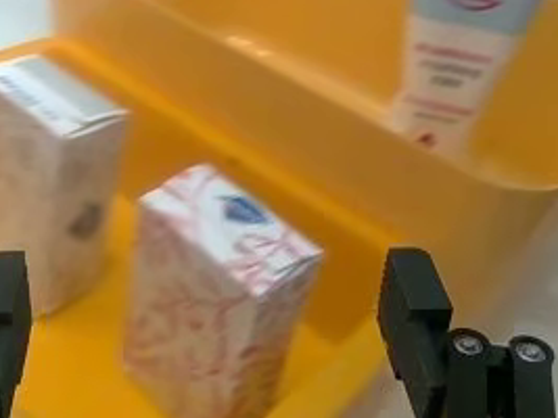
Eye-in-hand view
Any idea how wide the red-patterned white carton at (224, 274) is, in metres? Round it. ~0.07 metres
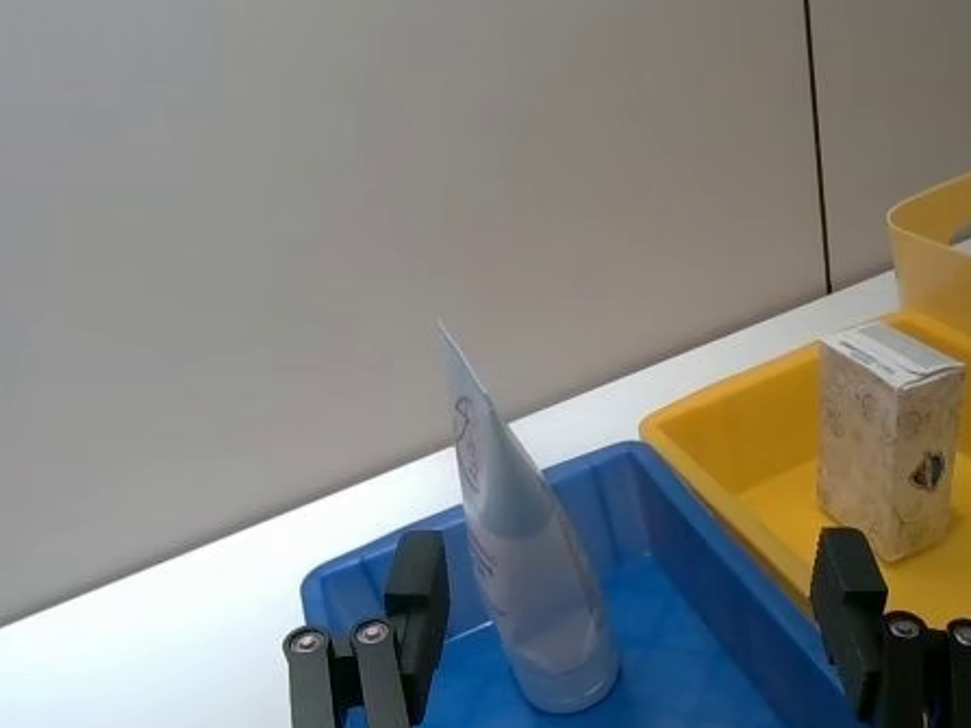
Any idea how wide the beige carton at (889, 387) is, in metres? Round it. ~0.07 metres
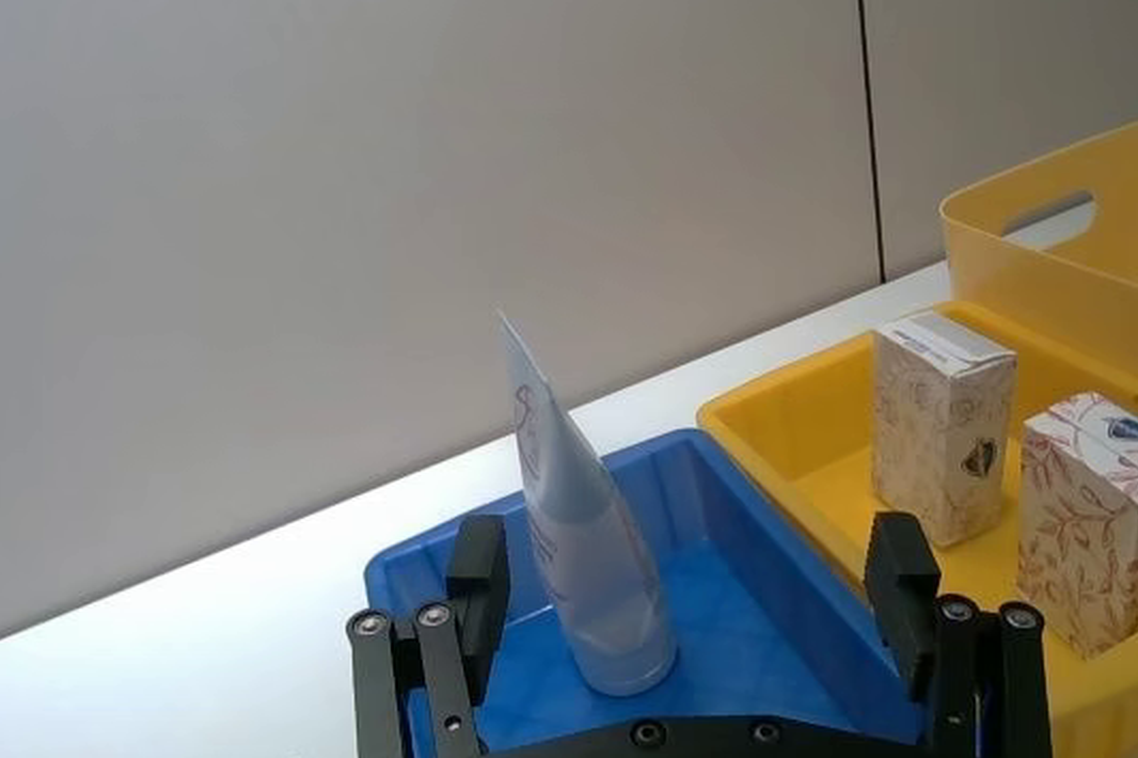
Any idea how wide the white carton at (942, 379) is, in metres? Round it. ~0.06 metres
